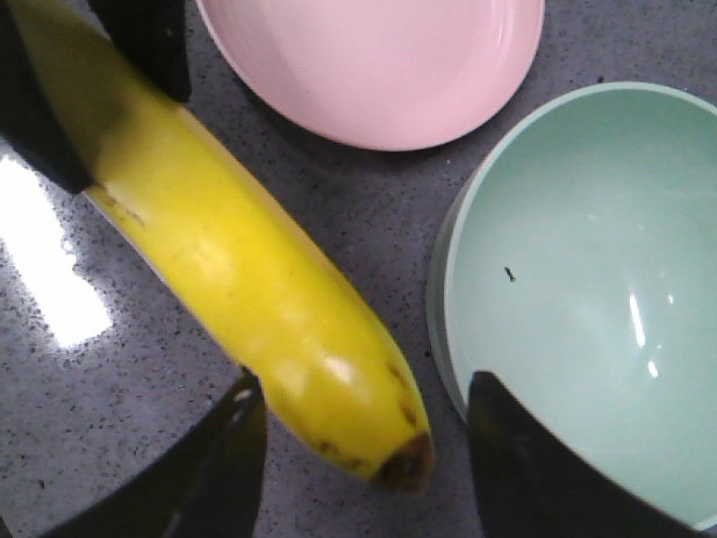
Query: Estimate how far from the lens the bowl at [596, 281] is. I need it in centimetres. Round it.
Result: 34
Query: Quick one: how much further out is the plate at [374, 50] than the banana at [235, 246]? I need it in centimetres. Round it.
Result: 17
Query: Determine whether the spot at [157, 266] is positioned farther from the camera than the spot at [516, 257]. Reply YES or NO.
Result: NO
